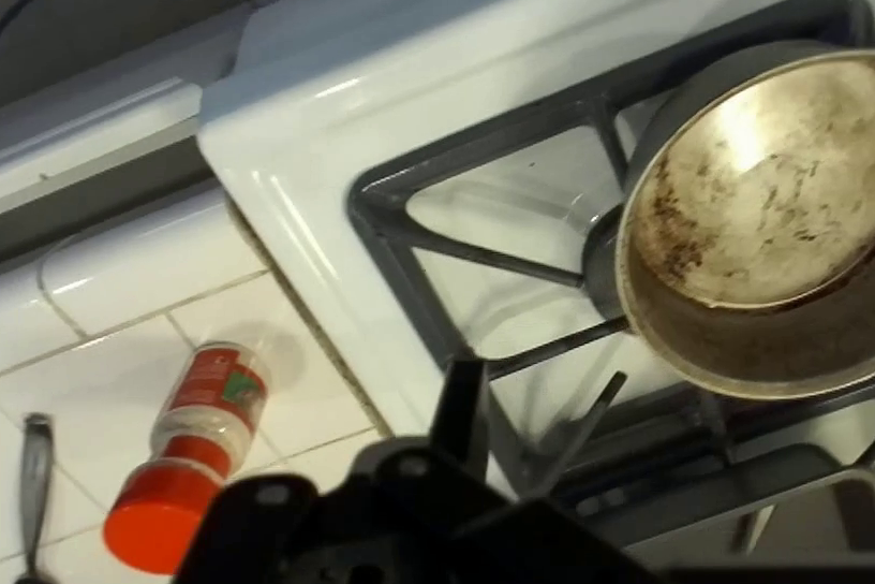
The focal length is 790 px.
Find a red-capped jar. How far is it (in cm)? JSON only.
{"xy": [193, 449], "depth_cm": 34.9}
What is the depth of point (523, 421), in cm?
48.2
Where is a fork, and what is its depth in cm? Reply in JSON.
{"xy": [32, 509], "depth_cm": 44.9}
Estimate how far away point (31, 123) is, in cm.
44.8
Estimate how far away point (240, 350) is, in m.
0.411
